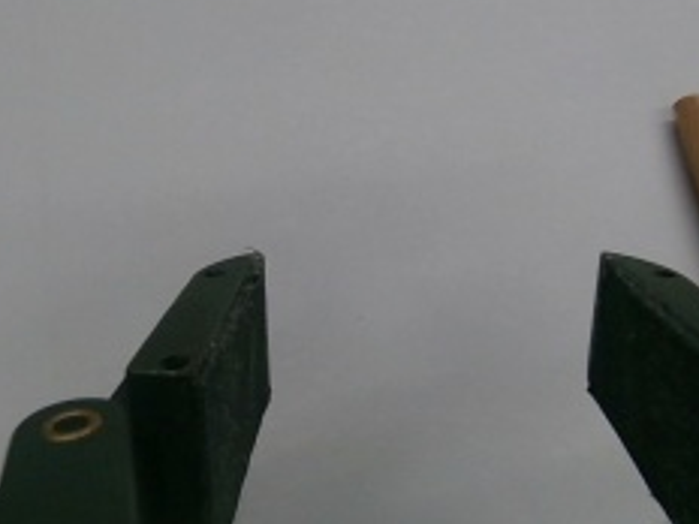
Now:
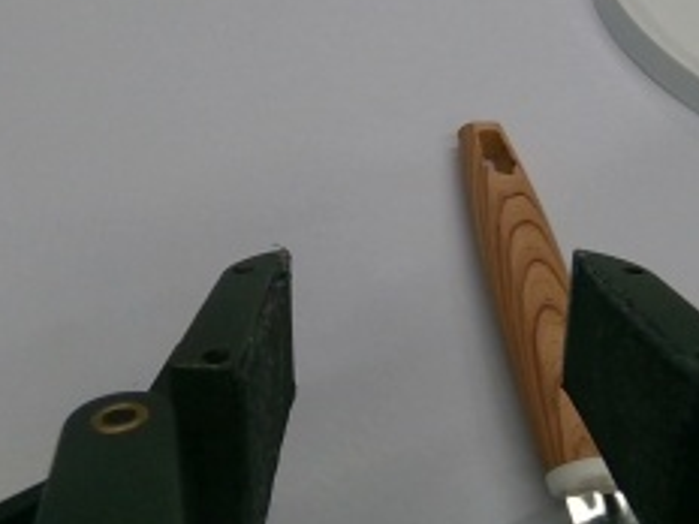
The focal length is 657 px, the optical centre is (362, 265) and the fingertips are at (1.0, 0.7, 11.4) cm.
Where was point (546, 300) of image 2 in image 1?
out of view
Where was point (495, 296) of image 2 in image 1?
out of view
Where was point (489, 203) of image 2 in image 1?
out of view
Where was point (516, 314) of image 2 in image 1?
out of view
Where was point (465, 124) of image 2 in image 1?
[683, 98]
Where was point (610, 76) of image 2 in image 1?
out of view
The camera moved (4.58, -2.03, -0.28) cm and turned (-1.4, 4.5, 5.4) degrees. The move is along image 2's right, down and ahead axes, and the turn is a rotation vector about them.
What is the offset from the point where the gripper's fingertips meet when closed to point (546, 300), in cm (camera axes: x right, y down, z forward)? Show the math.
In image 1: out of view, so can't triangulate
Depth ~ 16.2 cm
Right of the camera = (x - centre x) * depth / focal length = (546 - 362) * 16.2 / 657 = 4.5 cm
Down from the camera = (y - centre y) * depth / focal length = (300 - 265) * 16.2 / 657 = 0.9 cm
From the fingertips = (right, down, depth) - fingertips = (4.5, 0.9, 16.2) - (1.0, 0.7, 11.4) = (3.5, 0.2, 4.8) cm
Between the fingers? no
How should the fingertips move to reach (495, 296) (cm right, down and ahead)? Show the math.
In image 1: out of view, so can't triangulate
Depth ~ 17.4 cm
Right of the camera = (x - centre x) * depth / focal length = (495 - 362) * 17.4 / 657 = 3.5 cm
Down from the camera = (y - centre y) * depth / focal length = (296 - 265) * 17.4 / 657 = 0.8 cm
From the fingertips = (right, down, depth) - fingertips = (3.5, 0.8, 17.4) - (1.0, 0.7, 11.4) = (2.5, 0.1, 6.0) cm
Between the fingers? no
